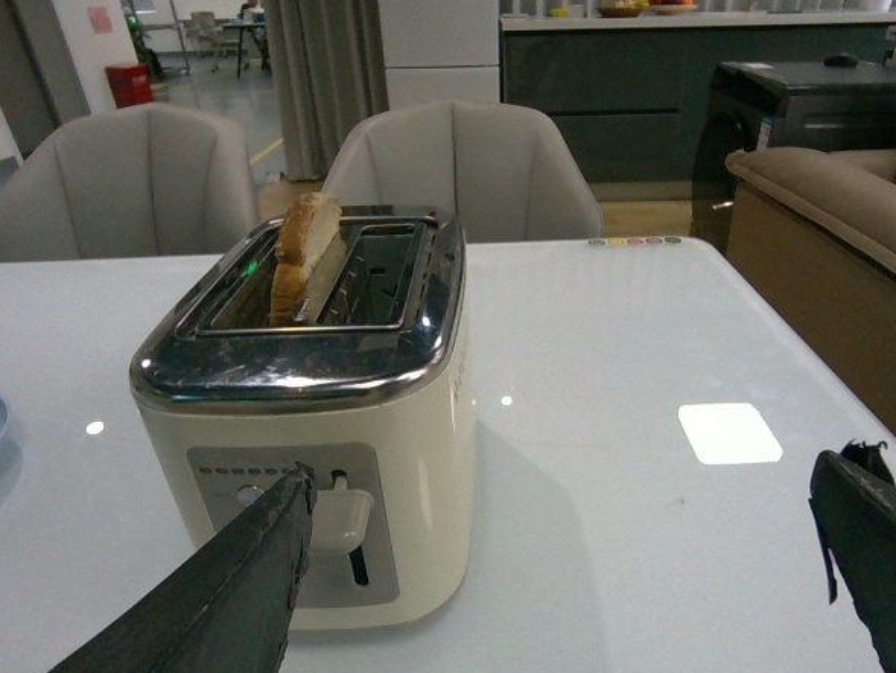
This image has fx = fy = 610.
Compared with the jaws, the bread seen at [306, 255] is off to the left.
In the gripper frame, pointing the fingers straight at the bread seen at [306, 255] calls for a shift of 11.0 cm to the left and 5.9 cm down.
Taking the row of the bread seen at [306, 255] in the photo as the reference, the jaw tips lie below it.
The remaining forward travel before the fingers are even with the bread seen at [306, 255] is 23.7 cm.
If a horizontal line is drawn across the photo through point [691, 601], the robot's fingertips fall above it.
